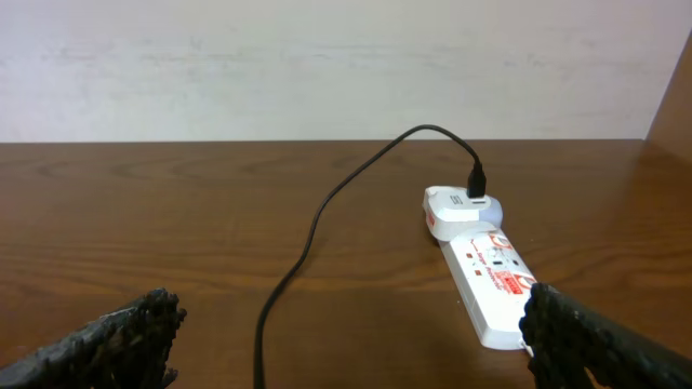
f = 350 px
1. What is the Euclidean distance from the gripper fingertips to the white adapter in metres?
0.247 m
